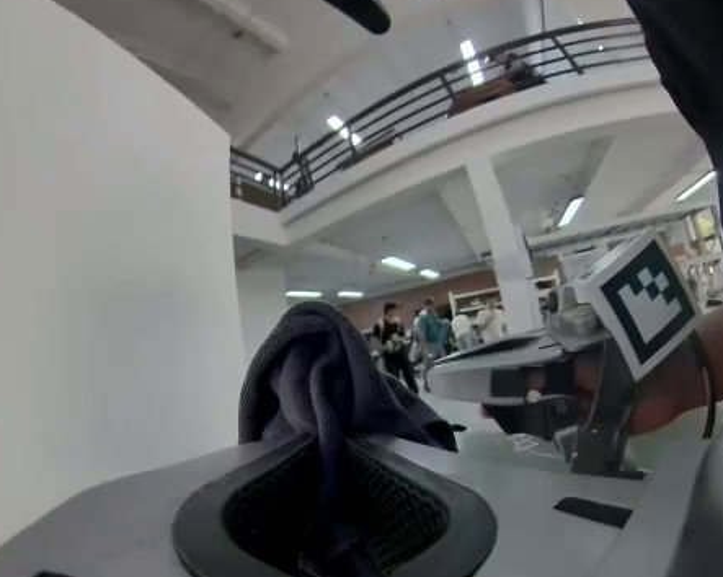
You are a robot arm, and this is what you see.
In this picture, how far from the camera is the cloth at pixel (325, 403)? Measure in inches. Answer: Roughly 3.6 in.
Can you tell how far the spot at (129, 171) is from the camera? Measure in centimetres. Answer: Roughly 54.7 cm.
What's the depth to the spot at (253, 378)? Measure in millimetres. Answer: Roughly 99 mm.
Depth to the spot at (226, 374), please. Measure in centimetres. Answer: Roughly 69.6 cm.
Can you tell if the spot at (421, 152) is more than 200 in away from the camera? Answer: No.
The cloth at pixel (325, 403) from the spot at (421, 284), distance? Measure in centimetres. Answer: Roughly 435.3 cm.
